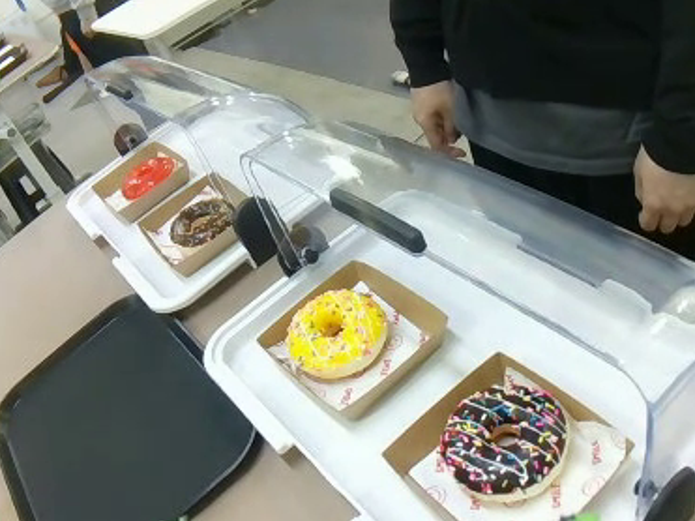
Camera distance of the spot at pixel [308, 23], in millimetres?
Approximately 3666 millimetres.
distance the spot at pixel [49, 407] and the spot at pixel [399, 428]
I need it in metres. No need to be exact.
My estimate is 0.44 metres.
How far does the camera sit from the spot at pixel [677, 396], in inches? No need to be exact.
Maybe 12 inches.
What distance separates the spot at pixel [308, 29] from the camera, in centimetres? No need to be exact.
The camera is 358 centimetres from the spot at pixel [308, 29].
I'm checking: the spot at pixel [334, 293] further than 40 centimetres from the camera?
yes
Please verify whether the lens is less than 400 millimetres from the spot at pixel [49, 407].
no
